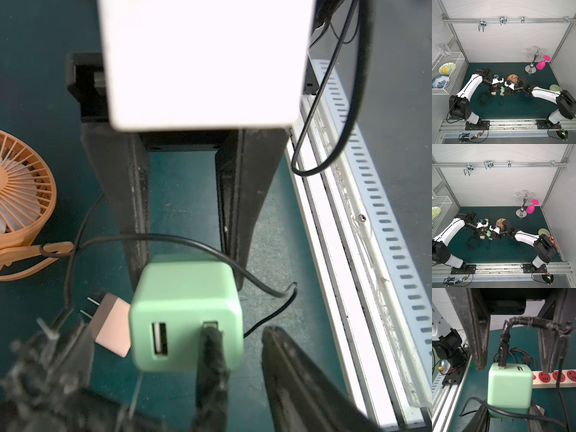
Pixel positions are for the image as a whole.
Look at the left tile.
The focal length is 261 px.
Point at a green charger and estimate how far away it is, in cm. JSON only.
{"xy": [186, 312], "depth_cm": 9.3}
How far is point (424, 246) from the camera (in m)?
0.346
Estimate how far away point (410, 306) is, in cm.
31.3
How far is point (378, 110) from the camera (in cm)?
43.4
